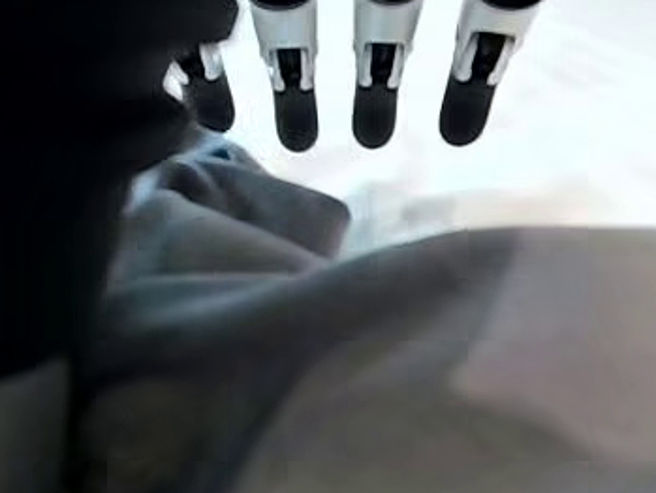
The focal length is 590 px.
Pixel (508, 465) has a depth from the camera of 0.123 m.
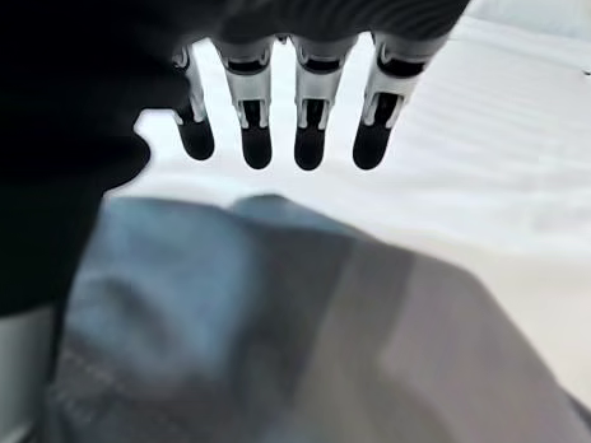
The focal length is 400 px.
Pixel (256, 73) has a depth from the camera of 0.139 m.
